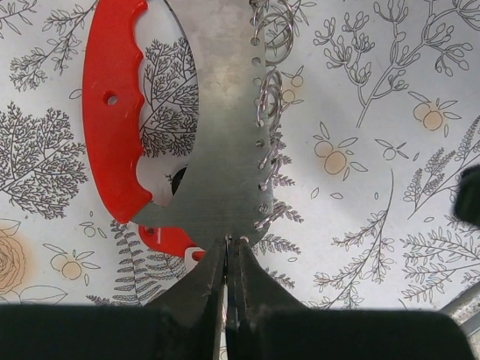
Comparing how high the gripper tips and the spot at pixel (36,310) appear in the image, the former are higher.
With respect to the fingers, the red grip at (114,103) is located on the left.
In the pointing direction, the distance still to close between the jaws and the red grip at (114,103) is 66 mm.
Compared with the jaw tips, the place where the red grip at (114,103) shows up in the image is higher.
